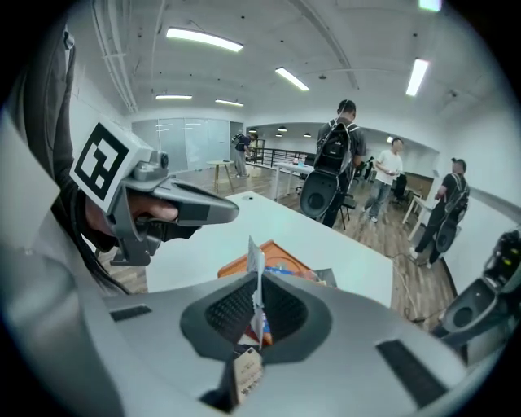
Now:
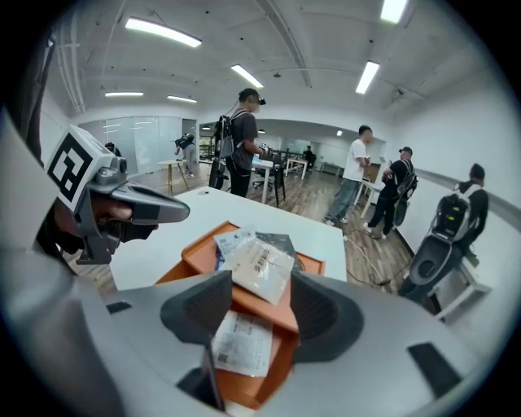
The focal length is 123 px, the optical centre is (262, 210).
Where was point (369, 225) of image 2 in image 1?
[416, 249]
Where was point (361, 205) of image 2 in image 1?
[410, 225]
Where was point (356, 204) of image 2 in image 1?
[404, 223]
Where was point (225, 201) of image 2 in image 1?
[268, 210]
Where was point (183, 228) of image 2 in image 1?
[224, 236]
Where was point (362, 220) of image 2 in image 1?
[409, 243]
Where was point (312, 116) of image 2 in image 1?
[361, 120]
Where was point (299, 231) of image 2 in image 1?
[350, 258]
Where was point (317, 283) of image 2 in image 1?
on the gripper
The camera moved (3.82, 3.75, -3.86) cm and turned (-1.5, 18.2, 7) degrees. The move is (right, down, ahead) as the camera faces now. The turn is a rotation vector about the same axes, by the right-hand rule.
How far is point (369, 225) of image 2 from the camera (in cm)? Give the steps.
Match in image 1: (416, 249)
Lens distortion: too large to triangulate
Depth ≈ 185.9 cm
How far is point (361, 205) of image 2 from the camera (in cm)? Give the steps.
Match in image 1: (410, 225)
Lens distortion: too large to triangulate
Depth ≈ 302.5 cm
